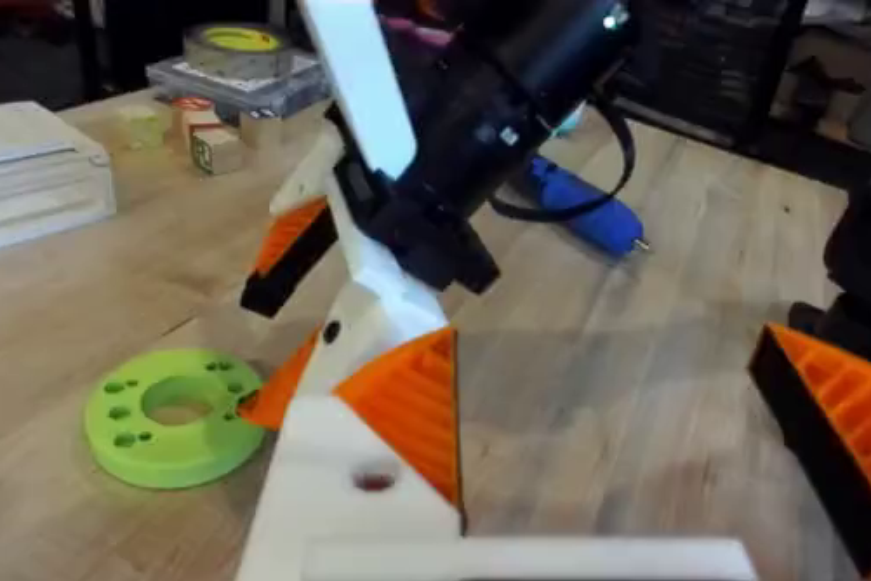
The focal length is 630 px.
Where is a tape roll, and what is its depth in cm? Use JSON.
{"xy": [233, 51], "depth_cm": 65.8}
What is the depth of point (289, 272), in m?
0.33
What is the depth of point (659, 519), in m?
0.36
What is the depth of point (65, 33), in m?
3.18
